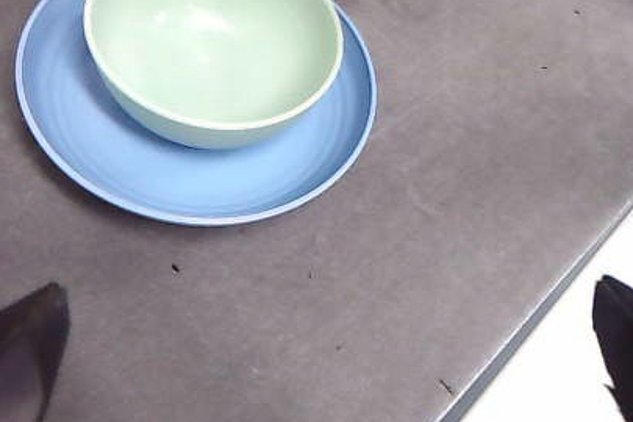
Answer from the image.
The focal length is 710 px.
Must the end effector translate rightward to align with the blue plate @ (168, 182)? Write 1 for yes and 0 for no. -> 0
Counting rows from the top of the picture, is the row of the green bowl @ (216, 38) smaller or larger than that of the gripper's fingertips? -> smaller
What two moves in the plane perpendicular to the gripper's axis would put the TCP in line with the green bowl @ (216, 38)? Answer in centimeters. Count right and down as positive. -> (-8, 4)
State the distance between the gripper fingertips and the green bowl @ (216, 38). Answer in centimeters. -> 36
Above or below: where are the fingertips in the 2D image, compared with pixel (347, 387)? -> above
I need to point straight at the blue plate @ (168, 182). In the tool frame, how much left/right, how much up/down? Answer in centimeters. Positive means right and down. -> (-10, 10)
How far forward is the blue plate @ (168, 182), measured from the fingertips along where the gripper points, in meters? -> 0.27
